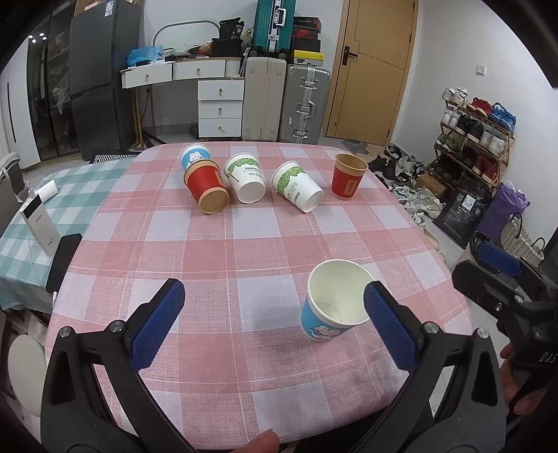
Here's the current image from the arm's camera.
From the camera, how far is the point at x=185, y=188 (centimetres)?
42.2cm
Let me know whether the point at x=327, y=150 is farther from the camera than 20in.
yes
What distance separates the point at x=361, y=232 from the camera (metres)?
0.380m
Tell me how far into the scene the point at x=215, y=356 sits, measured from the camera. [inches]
7.7in
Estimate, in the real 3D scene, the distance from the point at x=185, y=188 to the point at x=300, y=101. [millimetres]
1418mm
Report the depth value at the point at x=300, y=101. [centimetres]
148.1cm
